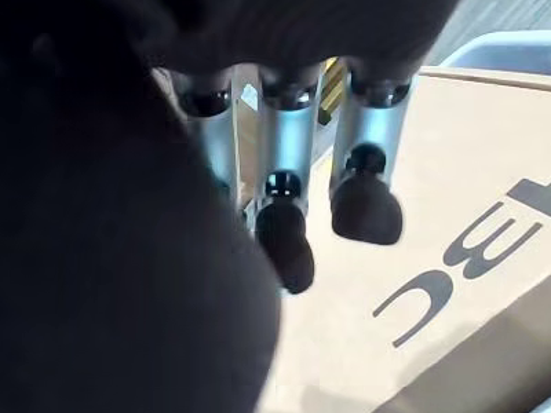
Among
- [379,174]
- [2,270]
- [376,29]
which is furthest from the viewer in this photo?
[379,174]

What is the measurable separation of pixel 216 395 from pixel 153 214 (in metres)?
0.027

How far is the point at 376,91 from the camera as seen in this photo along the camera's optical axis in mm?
101

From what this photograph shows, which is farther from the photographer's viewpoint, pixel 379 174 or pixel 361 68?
pixel 379 174

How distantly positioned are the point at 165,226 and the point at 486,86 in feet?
1.308

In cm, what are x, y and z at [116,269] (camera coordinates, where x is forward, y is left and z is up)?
(5.2, 2.0, -0.8)

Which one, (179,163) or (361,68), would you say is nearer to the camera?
(179,163)

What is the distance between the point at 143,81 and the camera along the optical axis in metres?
0.060

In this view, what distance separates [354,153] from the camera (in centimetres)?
11.6

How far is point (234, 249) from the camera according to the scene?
0.222 ft

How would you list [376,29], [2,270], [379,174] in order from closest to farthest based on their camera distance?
1. [2,270]
2. [376,29]
3. [379,174]

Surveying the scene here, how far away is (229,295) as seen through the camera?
0.065 meters

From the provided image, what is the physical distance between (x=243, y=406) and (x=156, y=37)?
2.19 inches

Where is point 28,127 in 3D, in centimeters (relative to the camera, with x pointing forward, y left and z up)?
(4.8, 2.8, 0.9)

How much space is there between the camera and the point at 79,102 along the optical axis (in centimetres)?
5.3

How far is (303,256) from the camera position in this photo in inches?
4.29

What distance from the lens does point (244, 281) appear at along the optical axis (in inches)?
2.68

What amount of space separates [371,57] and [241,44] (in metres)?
0.026

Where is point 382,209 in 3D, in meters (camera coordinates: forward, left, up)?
(0.112, -0.025, -0.001)

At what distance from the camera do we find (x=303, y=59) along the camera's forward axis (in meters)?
0.082

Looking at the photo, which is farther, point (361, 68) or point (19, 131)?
point (361, 68)

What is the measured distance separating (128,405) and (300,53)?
6.3 cm
